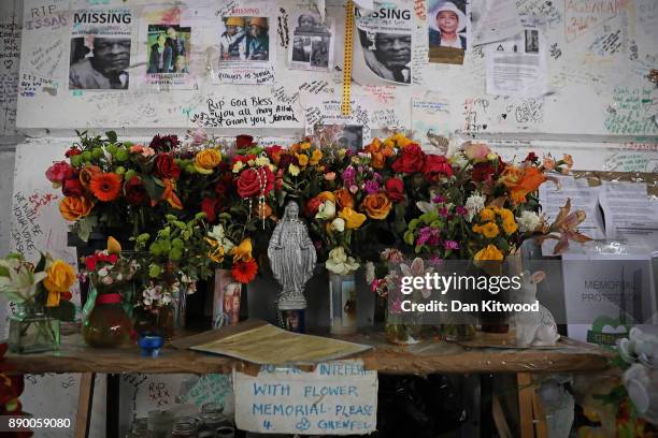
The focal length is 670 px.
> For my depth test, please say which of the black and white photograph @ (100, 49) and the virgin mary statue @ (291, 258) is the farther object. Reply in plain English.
the black and white photograph
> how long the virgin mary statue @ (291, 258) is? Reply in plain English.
My estimate is 0.25 meters.
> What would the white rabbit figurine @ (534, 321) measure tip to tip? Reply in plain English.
About 0.17 meters, I think.
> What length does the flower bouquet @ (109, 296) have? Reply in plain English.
Probably 0.24 meters.
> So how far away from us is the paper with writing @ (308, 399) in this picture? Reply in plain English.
I'd estimate 1.32 meters.
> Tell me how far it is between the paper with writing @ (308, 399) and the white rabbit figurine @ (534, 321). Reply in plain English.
I get 0.55 meters.
